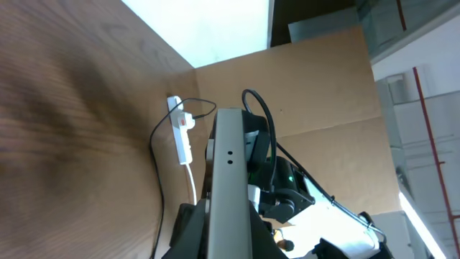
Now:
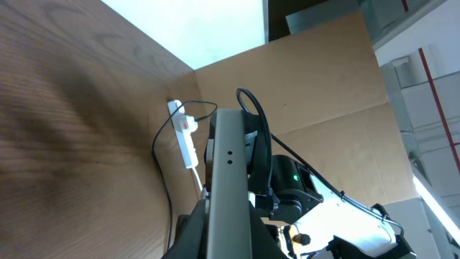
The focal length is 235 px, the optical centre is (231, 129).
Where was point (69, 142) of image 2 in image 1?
[72, 128]
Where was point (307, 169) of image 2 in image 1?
[302, 172]
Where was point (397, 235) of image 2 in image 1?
[381, 242]
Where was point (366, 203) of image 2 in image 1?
[353, 211]
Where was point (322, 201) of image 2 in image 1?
[314, 203]
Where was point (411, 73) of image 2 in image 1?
[404, 90]
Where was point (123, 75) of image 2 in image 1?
[128, 67]
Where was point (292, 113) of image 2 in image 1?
[287, 119]
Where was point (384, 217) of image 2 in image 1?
[369, 224]
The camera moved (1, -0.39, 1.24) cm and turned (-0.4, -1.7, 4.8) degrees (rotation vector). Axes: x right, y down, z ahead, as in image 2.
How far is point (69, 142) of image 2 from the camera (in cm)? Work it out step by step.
In image 1: (72, 128)
Lens distortion: small
With the camera's turn undone = (72, 128) rotated by (0.4, 1.7, -4.8) degrees = (82, 139)
Disparity in x = 82 - 69 = 13 px
Pixels from centre = 82 - 231 = -149 px
Depth = (focal length * move right - pixels from centre * move ahead) / disparity = (235 * 1 - (-149) * 1.24) / 13 = (235 - (-184.76)) / 13 = 419.76 / 13 = 32.3 cm
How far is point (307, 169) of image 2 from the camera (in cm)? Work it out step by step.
In image 1: (302, 172)
Lens distortion: small
With the camera's turn undone = (302, 172) rotated by (0.4, 1.7, -4.8) degrees = (313, 164)
Disparity in x = 313 - 307 = 6 px, too small to triangulate
Depth by eye: about 34.2 cm
